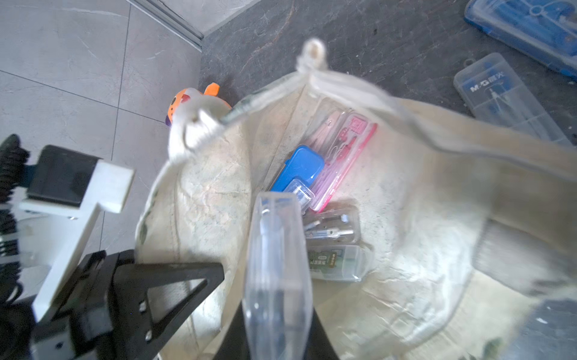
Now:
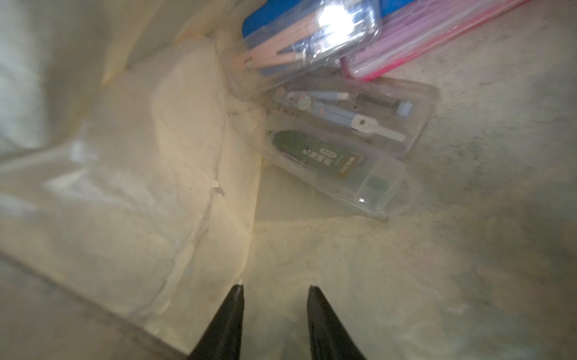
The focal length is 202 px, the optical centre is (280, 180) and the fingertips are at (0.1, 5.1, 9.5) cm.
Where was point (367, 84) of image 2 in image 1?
[324, 213]
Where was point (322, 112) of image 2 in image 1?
[312, 236]
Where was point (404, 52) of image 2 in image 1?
[329, 192]
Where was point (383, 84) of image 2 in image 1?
[330, 209]
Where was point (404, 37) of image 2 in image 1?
[326, 186]
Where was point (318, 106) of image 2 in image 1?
[308, 234]
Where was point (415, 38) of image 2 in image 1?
[330, 185]
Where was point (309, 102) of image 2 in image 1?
[304, 233]
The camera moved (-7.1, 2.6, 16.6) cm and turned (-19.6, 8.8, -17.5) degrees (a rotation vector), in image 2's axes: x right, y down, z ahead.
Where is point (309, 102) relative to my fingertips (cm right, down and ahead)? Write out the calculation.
Same point in image 1: (304, 233)
Lens distortion: small, but non-square pixels can throw off triangulation
Depth by eye ~ 18.8 cm
Right of the camera ~ 2.7 cm
Down from the camera ~ -6.7 cm
Offset = (right, down, depth) - fingertips = (2.7, -6.7, 18.8) - (0.1, 5.1, 9.5) = (2.6, -11.8, 9.3) cm
If I closed now, would that point be between the fingertips? no
